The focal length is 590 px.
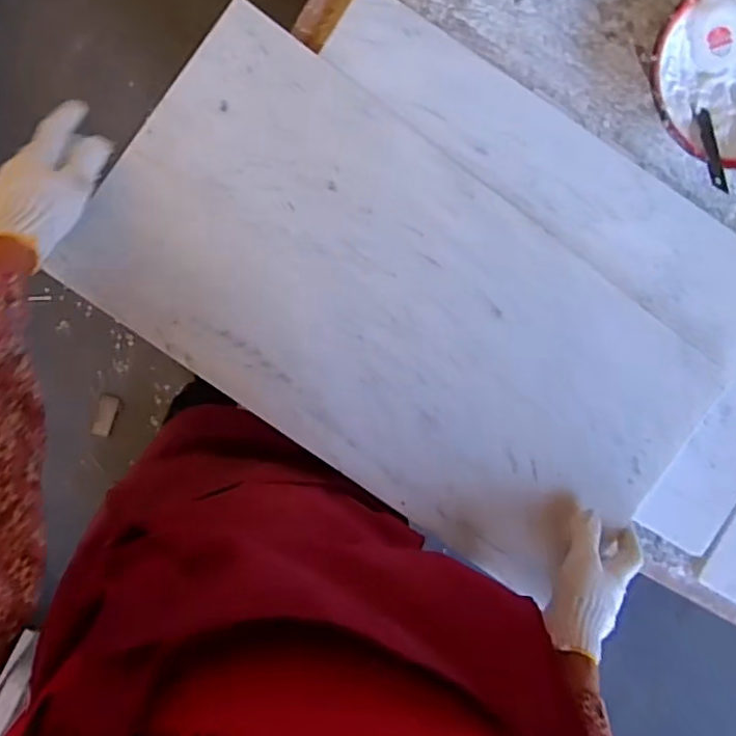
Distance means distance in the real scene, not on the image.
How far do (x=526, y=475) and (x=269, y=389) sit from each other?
27.5cm

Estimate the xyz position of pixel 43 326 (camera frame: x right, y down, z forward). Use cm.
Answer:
(-73.8, -10.3, 133.8)

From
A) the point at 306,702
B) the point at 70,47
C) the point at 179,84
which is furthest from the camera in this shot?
the point at 70,47

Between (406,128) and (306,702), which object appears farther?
(406,128)

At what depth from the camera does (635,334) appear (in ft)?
2.013

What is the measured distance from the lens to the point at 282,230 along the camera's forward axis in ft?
1.799

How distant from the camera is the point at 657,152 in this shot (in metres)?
0.596

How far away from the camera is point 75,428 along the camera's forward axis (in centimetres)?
140.1

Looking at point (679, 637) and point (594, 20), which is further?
point (679, 637)

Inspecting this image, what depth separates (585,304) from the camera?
59.9 cm

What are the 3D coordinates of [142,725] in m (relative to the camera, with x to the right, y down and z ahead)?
(-0.083, 0.129, 0.235)

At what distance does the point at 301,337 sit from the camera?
572mm

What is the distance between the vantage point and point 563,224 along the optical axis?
58.6 cm

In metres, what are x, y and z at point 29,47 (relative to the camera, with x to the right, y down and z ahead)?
(-0.743, -0.708, 1.221)

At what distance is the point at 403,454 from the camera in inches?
23.79

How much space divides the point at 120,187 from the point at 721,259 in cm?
59.9

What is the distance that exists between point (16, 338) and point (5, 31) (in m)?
1.210

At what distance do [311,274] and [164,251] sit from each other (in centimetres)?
13.8

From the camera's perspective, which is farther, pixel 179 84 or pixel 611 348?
pixel 611 348

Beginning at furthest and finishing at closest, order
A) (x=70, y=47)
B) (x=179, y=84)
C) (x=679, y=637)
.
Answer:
(x=679, y=637), (x=70, y=47), (x=179, y=84)

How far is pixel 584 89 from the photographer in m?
0.575

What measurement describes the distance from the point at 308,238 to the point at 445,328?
16.0 centimetres

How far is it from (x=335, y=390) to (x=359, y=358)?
0.039 metres
